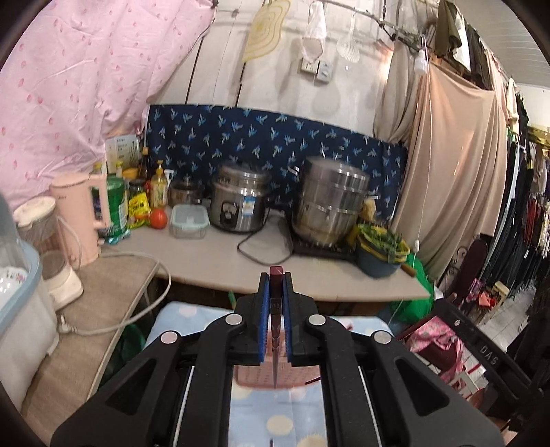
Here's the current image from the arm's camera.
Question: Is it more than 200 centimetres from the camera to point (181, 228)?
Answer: No.

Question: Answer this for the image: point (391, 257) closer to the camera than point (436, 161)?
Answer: Yes.

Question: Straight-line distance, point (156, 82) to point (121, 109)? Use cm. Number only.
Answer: 24.6

